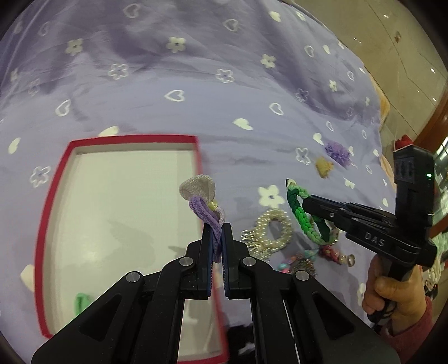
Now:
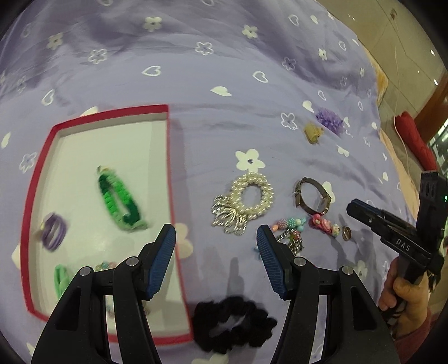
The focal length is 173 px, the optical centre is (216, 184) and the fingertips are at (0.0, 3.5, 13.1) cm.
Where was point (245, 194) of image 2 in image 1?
[269, 229]
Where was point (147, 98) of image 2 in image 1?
[170, 125]
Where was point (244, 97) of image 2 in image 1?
[263, 131]
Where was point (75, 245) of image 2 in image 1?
[97, 273]
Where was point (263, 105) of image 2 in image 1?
[280, 139]
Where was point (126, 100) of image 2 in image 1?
[149, 124]
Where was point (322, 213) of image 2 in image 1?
[331, 244]
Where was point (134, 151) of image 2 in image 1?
[159, 181]
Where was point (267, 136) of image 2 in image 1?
[284, 172]
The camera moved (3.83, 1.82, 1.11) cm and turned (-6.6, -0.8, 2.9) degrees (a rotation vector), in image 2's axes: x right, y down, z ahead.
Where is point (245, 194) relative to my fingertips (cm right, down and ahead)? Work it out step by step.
In image 1: (269, 229)
Lens distortion: too large to triangulate
Depth: about 21.3 cm
Right of the camera = (x - centre x) * depth / focal length = (245 - 216) * 21.3 / 173 = 3.6 cm
Down from the camera = (y - centre y) * depth / focal length = (194 - 184) * 21.3 / 173 = 1.2 cm
From the fingertips = (right, down, depth) - fingertips = (3.6, 1.2, 21.3) - (0.0, 3.5, 13.1) = (3.6, -2.3, 8.2) cm
Between the fingers? no
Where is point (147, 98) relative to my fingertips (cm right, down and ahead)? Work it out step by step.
In image 1: (170, 125)
Lens distortion: too large to triangulate
Depth: about 24.8 cm
Right of the camera: about -11.5 cm
Down from the camera: about -14.4 cm
From the fingertips = (right, down, depth) - fingertips = (-11.5, -14.4, 24.8) - (0.0, 3.5, 13.1) = (-11.5, -17.9, 11.7) cm
Between the fingers? no
